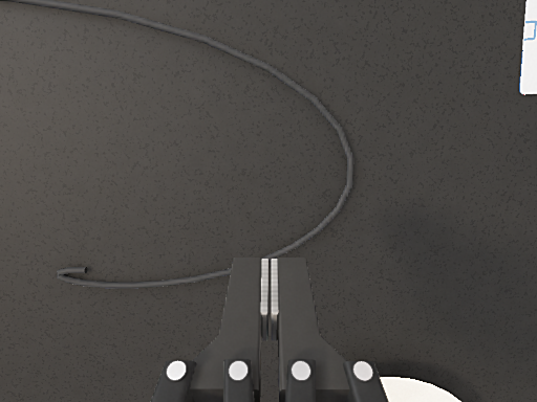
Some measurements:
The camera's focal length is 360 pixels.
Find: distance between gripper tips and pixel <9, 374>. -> 22.6 cm
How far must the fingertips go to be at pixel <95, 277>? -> 15.0 cm
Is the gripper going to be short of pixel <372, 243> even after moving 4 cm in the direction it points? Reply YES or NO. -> YES
